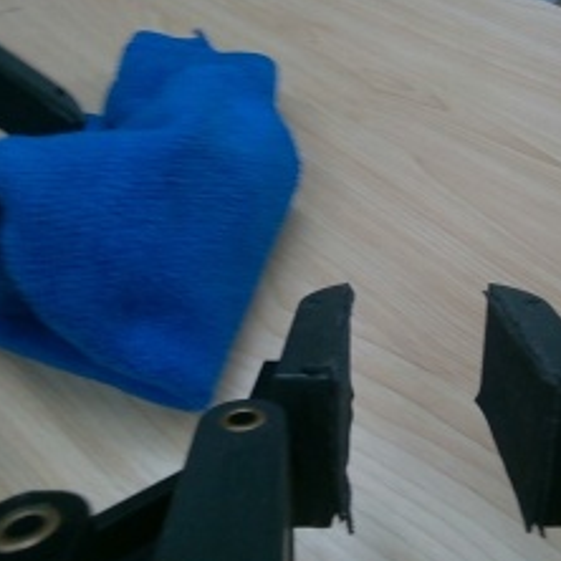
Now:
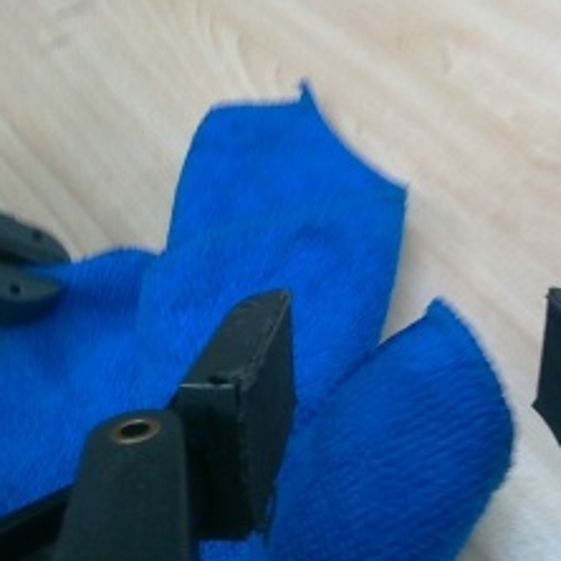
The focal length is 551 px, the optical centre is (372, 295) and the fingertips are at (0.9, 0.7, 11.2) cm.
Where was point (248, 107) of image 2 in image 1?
[161, 36]
